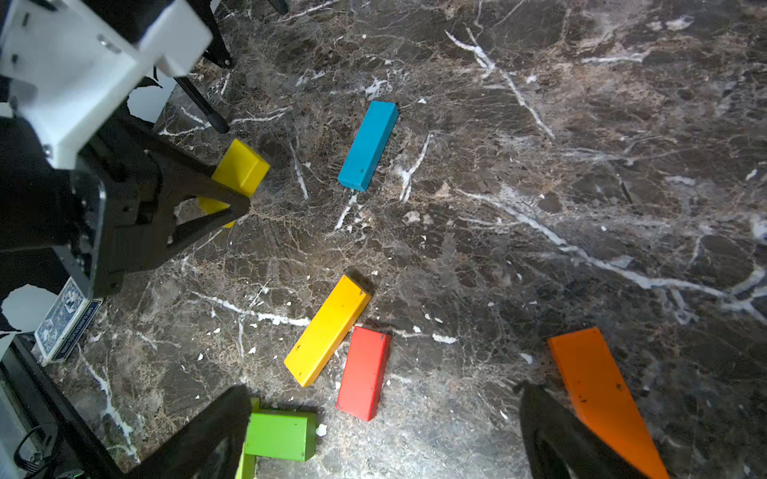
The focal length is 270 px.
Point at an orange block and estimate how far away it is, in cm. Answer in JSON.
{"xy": [600, 394], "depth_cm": 16.1}
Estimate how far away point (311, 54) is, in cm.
36.5
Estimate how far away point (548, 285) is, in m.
0.198
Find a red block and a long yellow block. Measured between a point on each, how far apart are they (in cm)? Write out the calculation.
Red block: at (368, 348), depth ≈ 21.5 cm
Long yellow block: at (342, 308), depth ≈ 23.2 cm
Offset across the image ≈ 3.5 cm
Depth offset = 23.2 - 21.5 = 1.7 cm
Total distance = √(offset across the image² + depth offset²) = √(3.5² + 1.7²) = 3.9 cm
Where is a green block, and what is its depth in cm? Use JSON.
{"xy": [281, 436], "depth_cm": 22.0}
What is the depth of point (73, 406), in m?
0.337
